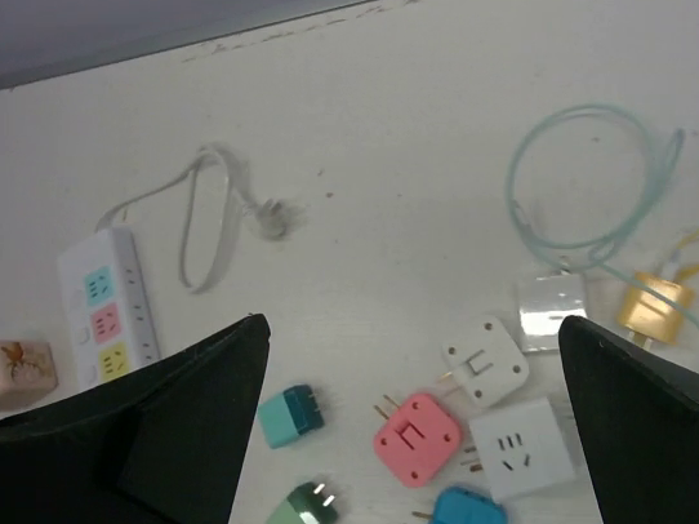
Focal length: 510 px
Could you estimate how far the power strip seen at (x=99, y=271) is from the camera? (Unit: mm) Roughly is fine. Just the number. 520
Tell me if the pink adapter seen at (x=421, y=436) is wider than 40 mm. yes
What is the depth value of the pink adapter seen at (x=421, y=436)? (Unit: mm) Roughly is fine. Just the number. 407
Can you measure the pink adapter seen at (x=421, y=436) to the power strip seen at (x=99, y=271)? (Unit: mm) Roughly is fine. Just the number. 374
